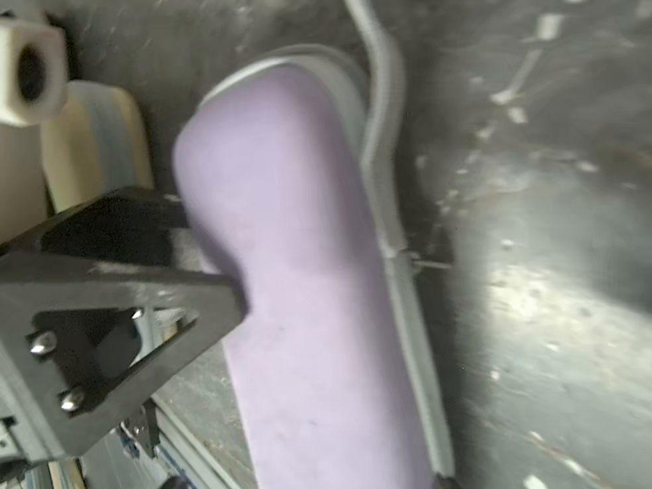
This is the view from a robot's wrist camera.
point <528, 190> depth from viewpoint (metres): 0.12
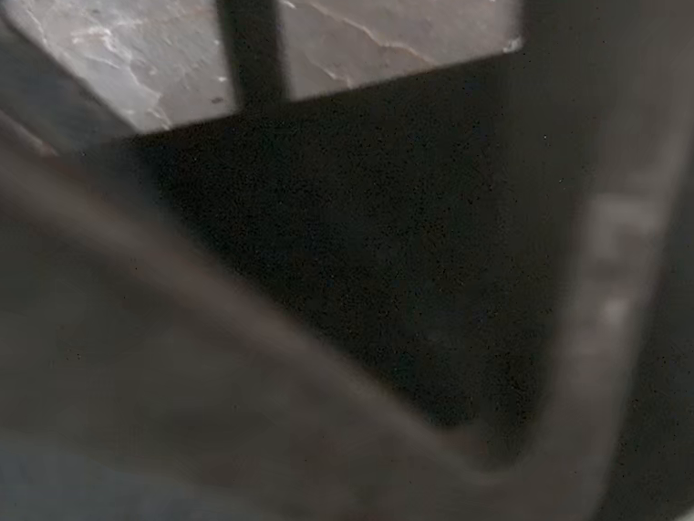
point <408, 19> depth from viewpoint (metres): 0.20
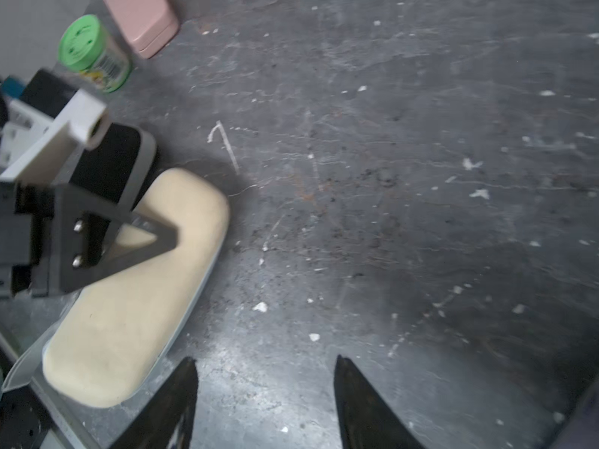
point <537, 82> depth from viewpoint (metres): 0.23
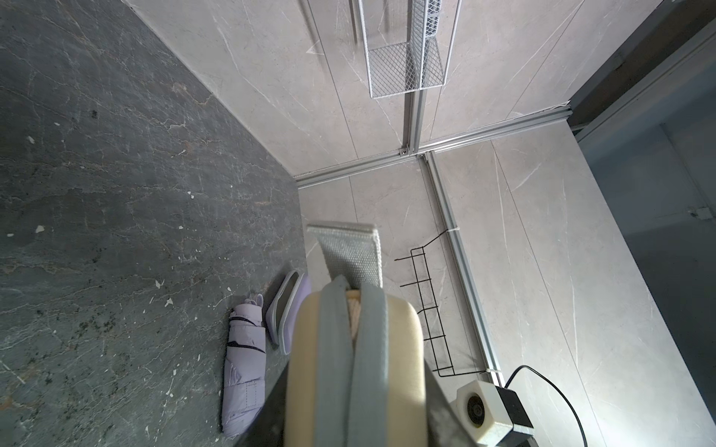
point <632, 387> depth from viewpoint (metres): 0.64
